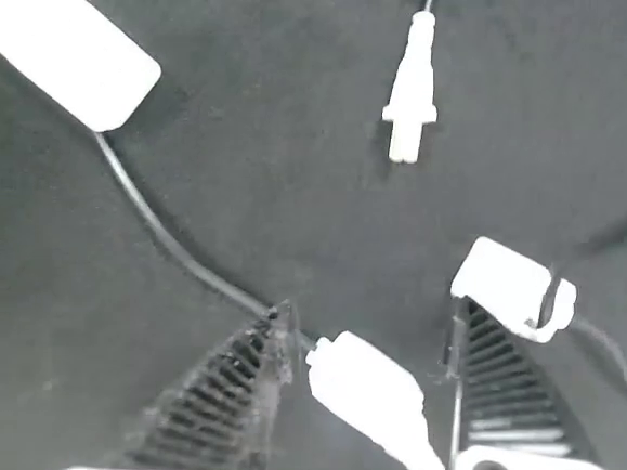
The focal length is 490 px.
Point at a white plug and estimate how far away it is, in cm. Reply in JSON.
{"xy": [409, 108], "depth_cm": 19.3}
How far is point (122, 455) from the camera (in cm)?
8.1
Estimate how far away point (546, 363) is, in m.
0.25
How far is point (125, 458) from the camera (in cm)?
8.0
